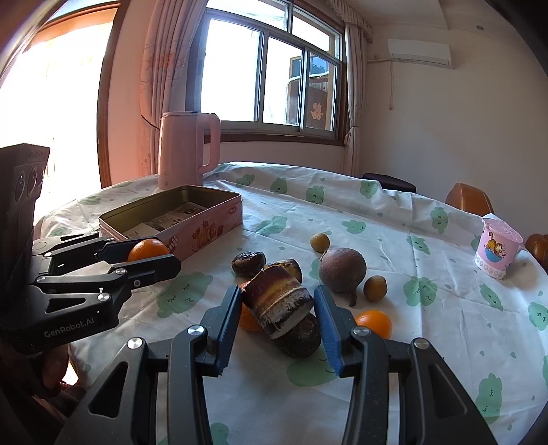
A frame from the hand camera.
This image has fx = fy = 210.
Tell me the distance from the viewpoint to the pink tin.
24.8 cm

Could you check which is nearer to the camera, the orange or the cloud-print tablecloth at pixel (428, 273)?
the orange

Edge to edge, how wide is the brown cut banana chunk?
3.0 cm

